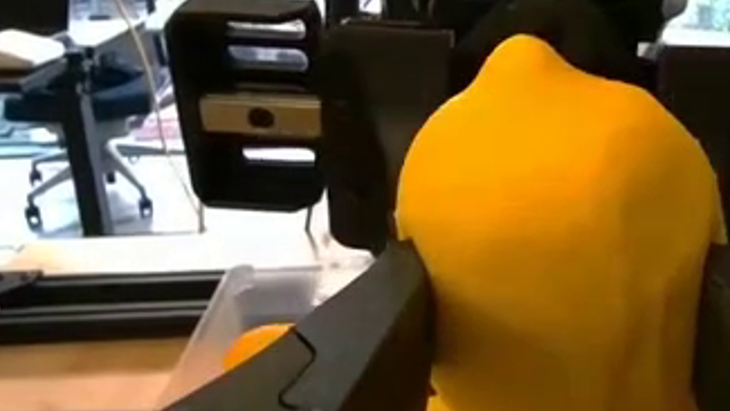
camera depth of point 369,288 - 8.7 cm
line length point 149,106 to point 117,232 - 43.1 cm
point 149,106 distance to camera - 262.3 cm
